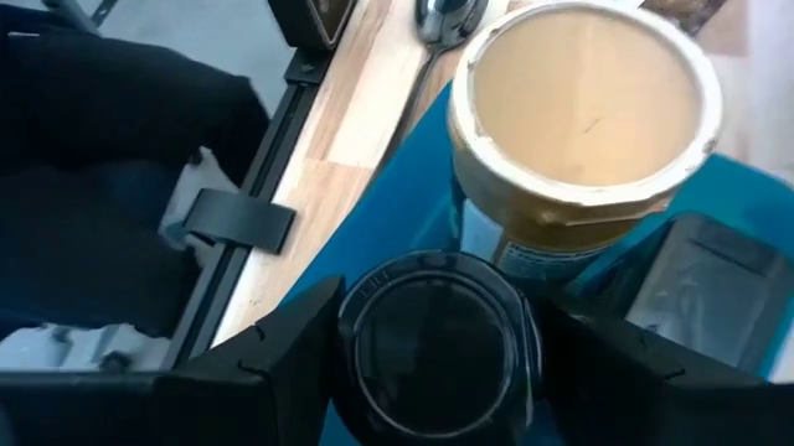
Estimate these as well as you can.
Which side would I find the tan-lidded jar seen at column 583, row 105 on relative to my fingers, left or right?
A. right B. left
A
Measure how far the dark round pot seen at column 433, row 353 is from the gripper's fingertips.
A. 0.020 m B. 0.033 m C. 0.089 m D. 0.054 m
B
